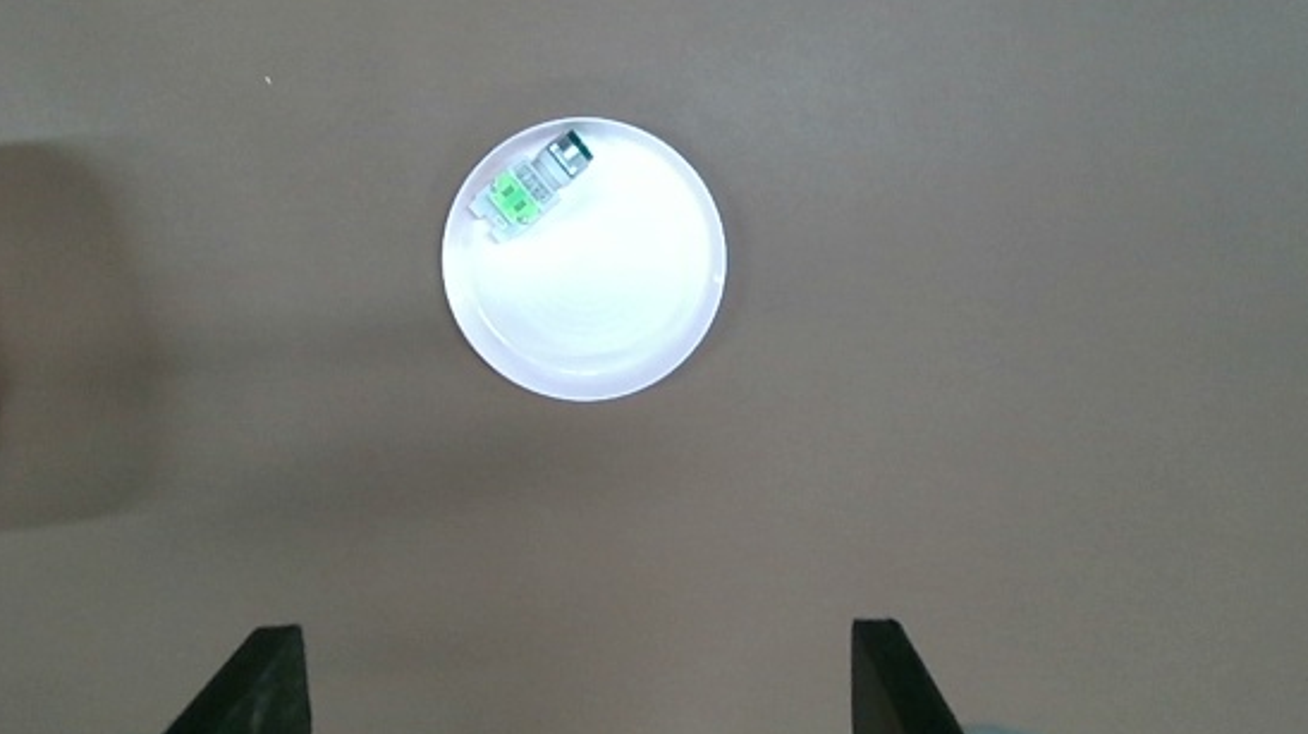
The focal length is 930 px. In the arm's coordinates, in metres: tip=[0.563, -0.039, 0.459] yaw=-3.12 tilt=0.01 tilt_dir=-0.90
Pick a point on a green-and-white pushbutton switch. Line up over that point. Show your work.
Green-and-white pushbutton switch: pixel (522, 192)
Going straight down, the gripper lands at: (622, 316)
Gap right in the picture ≈ -0.061 m
Gap up in the picture ≈ 0.083 m
Picture right, in the arm's axes = (cos(yaw), sin(yaw)) = (cos(-3.12), sin(-3.12)) = (-1.000, -0.022)
Picture up, in the arm's axes = (-sin(yaw), cos(yaw)) = (0.022, -1.000)
Move = gap right × picture right + gap up × picture up = -0.061 × (-1.000, -0.022) + 0.083 × (0.022, -1.000) = (0.063, -0.082) m
Target = tip + move = (0.563, -0.039) + (0.063, -0.082) = (0.626, -0.121) m
Length of the move = √(0.063² + (-0.082)²) = 0.103 m
Already lined up (within 0.02 m)? 0.103 ≥ 0.02, so no
